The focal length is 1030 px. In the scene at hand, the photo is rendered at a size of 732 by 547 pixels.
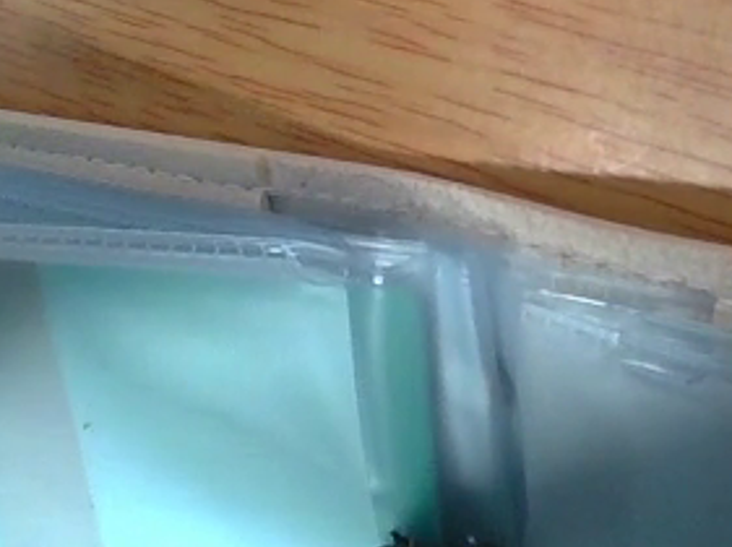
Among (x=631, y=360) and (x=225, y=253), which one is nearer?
(x=631, y=360)

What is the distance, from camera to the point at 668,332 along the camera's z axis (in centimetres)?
7.3

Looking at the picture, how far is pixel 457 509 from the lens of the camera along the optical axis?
3.58 inches

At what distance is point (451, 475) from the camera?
0.294 ft

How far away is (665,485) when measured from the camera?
0.255ft

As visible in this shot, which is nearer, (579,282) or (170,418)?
(579,282)

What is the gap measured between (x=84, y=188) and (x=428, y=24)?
0.162ft

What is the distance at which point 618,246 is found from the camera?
2.93 inches

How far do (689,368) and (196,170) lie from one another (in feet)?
0.168

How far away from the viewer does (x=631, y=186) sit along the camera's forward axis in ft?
0.239

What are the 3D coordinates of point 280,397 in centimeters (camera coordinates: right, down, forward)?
(-0.8, 1.2, 9.7)

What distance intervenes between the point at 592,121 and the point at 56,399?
0.227 ft

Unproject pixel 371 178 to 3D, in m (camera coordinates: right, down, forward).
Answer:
(0.001, -0.008, 0.087)

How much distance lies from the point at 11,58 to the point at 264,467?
2.08 inches

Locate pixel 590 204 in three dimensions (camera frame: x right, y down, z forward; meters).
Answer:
(0.017, -0.005, 0.076)

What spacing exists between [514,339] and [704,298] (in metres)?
0.016

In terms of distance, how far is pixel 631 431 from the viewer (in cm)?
7.8

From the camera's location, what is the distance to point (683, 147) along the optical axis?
6.9cm

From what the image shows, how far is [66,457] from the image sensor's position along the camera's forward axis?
118 millimetres

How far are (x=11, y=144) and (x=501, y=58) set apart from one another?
0.067 meters

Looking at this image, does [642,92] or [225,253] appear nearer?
[642,92]
